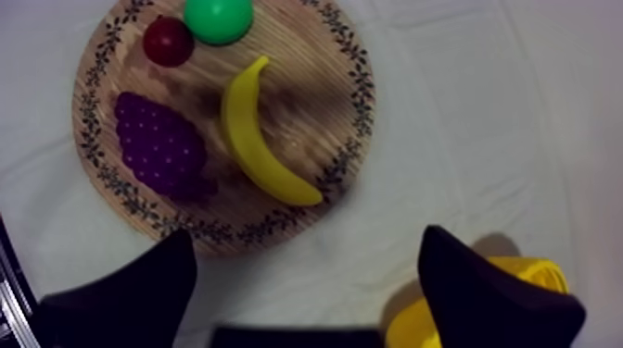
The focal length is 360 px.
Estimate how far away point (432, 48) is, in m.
0.383
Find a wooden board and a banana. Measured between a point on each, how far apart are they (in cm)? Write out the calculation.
Wooden board: at (316, 98), depth ≈ 35.0 cm
Banana: at (275, 179), depth ≈ 30.9 cm
Gap across the image ≈ 8.6 cm
Depth gap = 35.0 - 30.9 = 4.1 cm
Total distance = √(gap across the image² + depth gap²) = √(8.6² + 4.1²) = 9.5 cm
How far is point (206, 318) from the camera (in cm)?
32.9
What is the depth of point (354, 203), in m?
0.364
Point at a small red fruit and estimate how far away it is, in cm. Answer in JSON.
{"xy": [167, 39], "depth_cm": 28.0}
